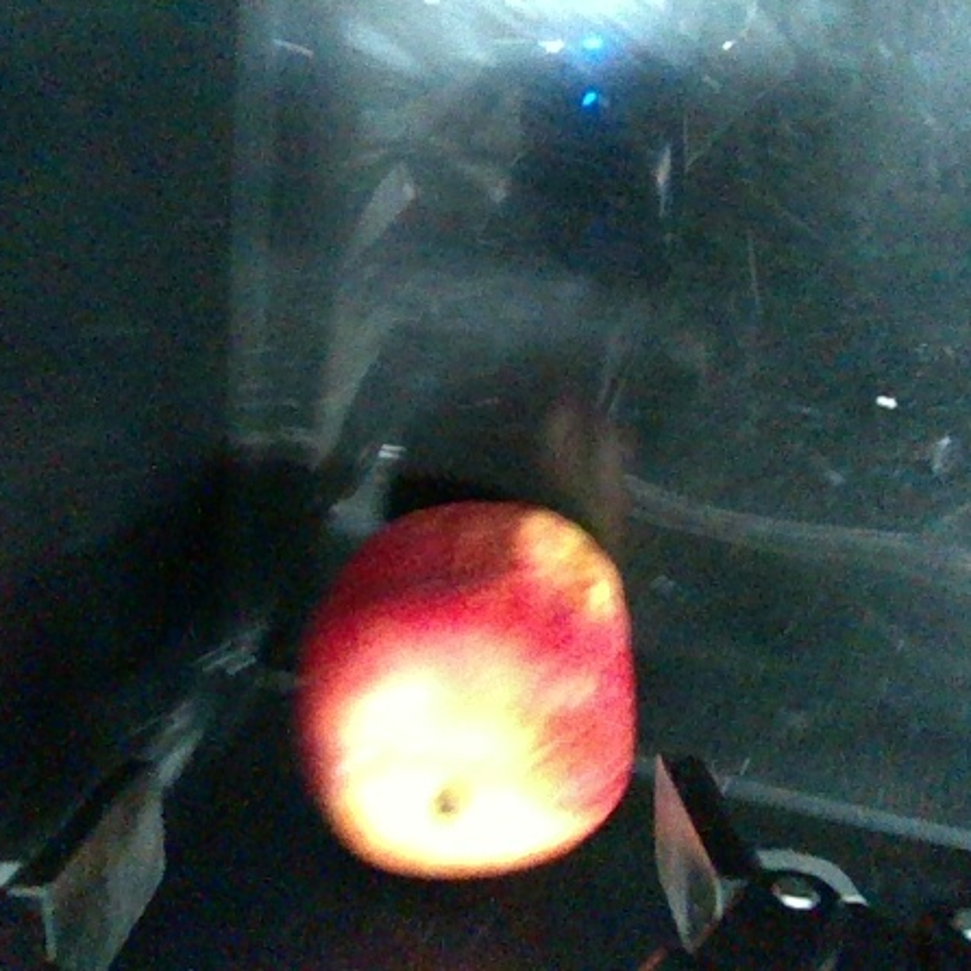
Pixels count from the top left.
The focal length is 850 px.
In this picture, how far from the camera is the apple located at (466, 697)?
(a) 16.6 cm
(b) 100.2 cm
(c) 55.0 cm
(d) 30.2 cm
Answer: a
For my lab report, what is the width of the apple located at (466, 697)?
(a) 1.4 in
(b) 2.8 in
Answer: b
